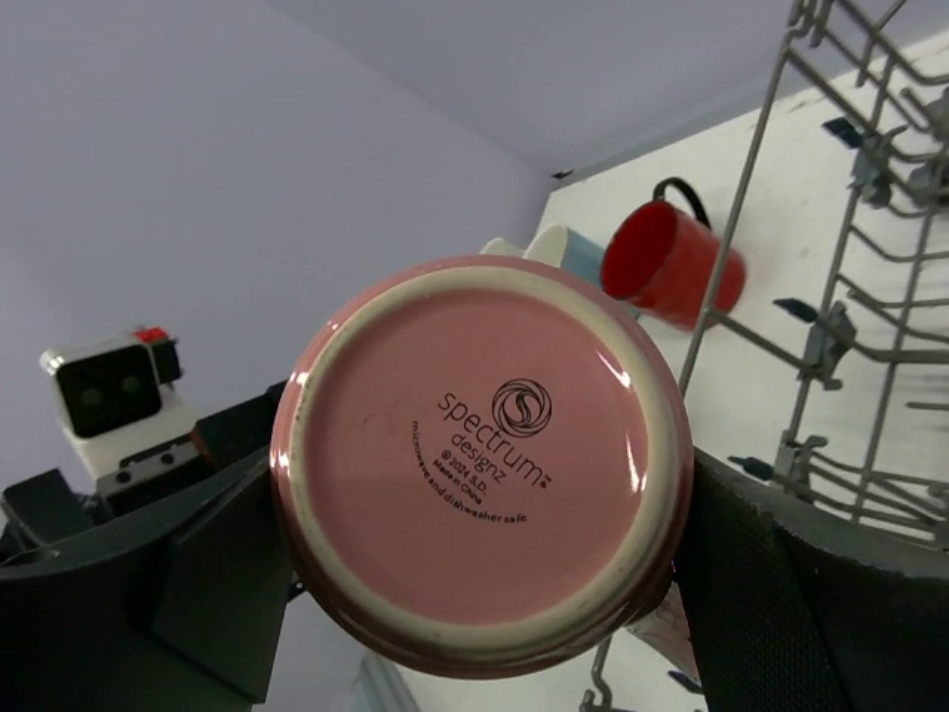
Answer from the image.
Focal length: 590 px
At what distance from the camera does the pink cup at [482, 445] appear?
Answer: Roughly 11 centimeters.
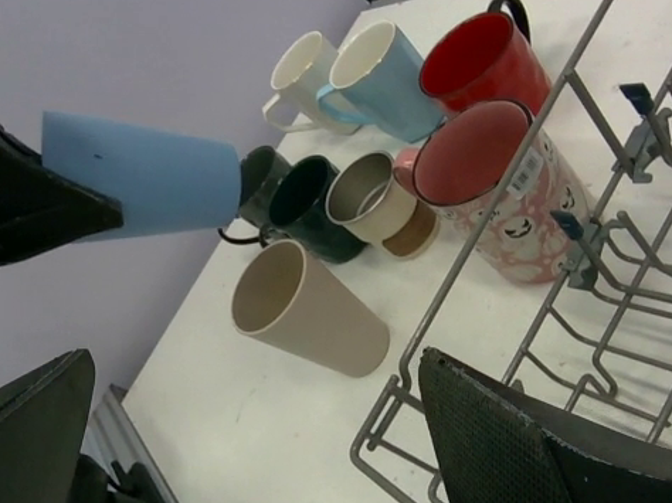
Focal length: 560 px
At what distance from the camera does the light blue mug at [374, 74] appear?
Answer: Roughly 53 centimeters.
